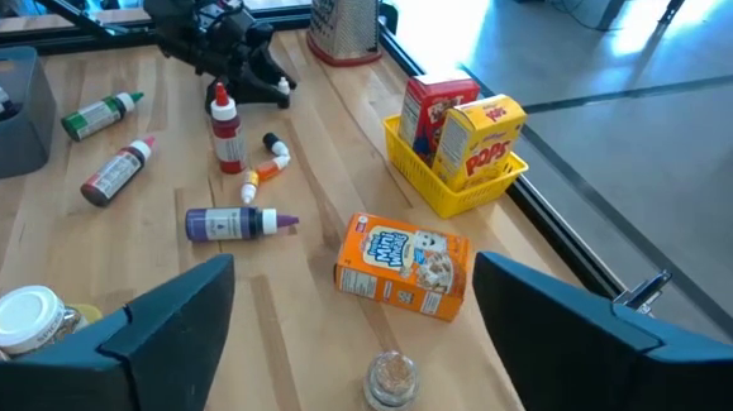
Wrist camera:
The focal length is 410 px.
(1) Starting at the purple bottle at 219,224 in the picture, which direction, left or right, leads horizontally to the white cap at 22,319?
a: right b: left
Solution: b
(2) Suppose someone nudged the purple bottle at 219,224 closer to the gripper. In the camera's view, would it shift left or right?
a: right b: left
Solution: a
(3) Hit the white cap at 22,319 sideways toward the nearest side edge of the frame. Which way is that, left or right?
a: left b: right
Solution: a
